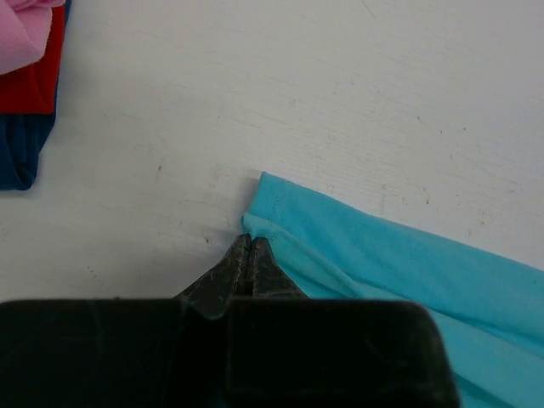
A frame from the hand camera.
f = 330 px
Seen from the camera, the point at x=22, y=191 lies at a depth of 171 mm.
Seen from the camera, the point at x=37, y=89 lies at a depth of 139 mm.
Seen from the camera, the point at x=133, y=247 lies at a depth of 177 mm.
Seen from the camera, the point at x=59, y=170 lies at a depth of 177 mm.
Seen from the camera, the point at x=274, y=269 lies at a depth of 104 mm.
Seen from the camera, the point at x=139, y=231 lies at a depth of 179 mm.
